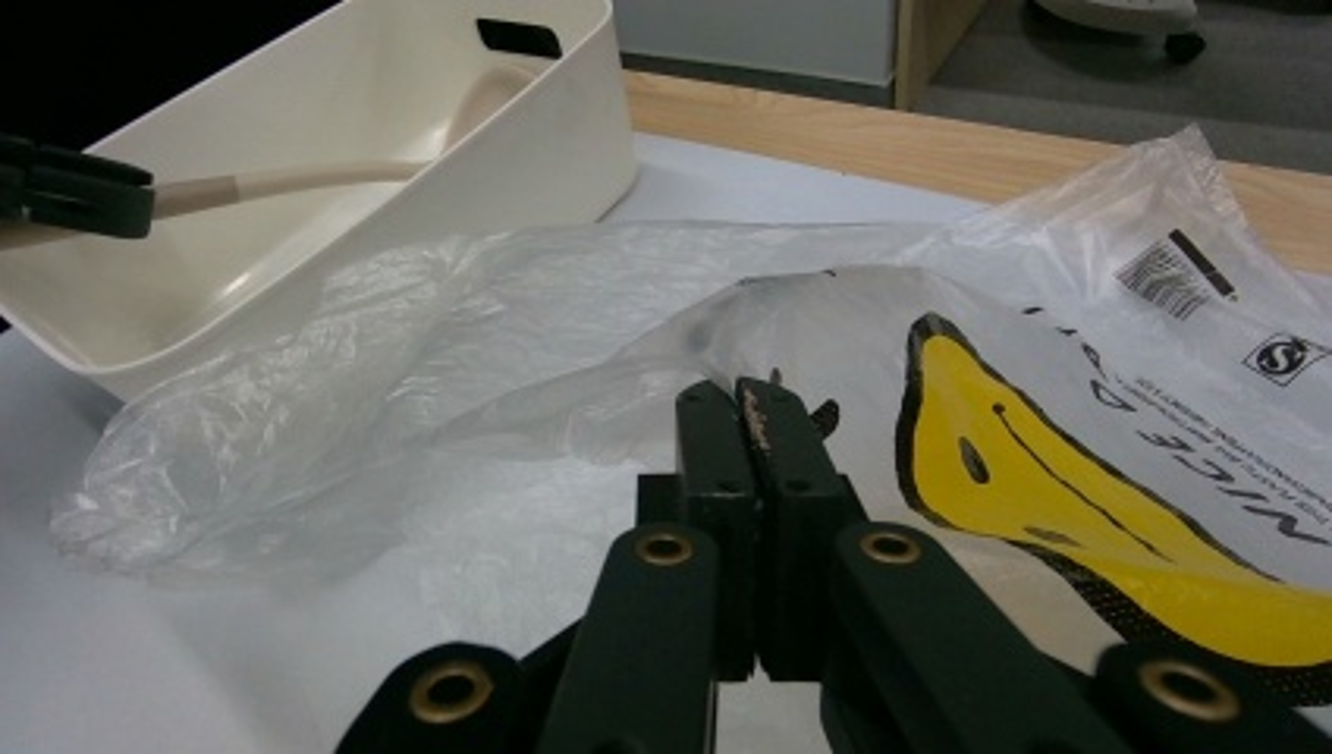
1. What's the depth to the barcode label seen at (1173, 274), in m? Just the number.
0.262
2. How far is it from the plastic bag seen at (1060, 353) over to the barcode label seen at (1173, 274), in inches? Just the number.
2.4
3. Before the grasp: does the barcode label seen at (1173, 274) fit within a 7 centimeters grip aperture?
Yes.
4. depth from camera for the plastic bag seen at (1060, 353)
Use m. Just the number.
0.250
